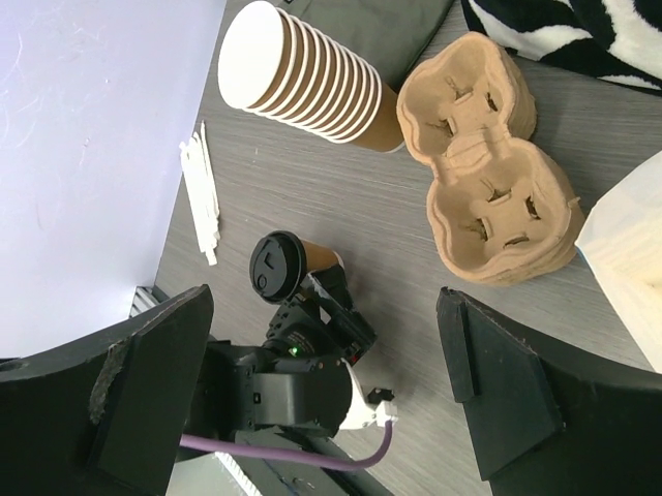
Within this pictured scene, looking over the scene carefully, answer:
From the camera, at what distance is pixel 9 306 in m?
0.78

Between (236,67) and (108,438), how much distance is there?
0.34 metres

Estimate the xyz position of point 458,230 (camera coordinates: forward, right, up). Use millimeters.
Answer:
(349, 109, 14)

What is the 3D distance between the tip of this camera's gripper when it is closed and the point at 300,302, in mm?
279

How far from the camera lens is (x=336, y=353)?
400 millimetres

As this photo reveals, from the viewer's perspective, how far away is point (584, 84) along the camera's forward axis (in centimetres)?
36.6

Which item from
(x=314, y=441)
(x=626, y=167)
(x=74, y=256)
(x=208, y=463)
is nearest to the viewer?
(x=626, y=167)

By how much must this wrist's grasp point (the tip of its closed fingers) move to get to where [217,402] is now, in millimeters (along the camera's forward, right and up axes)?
(159, -85, -101)

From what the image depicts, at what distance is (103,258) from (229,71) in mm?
683

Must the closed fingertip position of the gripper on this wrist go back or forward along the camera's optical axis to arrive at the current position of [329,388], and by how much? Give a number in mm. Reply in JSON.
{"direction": "forward", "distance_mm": 157}

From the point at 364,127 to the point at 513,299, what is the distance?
225mm

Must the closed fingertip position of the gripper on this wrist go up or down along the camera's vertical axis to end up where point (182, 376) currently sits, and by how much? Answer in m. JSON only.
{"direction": "down", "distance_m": 0.021}

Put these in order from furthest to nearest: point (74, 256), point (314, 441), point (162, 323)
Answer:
point (74, 256), point (314, 441), point (162, 323)

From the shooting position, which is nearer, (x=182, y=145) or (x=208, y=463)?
(x=208, y=463)

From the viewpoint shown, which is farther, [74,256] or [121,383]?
[74,256]

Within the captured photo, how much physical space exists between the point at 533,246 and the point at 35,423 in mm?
306

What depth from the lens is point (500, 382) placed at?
0.321 ft

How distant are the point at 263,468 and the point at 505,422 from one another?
1.932ft

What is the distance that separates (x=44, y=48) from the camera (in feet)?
2.29

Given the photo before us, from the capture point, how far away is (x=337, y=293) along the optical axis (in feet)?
1.48

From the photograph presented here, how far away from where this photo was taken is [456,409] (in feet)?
1.35

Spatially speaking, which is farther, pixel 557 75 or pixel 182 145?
pixel 182 145

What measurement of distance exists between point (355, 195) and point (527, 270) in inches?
10.70

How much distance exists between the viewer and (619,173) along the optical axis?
341 mm

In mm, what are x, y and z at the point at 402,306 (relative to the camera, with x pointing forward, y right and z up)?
(468, 81, -68)

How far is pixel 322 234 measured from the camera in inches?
22.30

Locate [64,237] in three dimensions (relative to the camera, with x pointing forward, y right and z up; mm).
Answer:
(811, -542, 21)
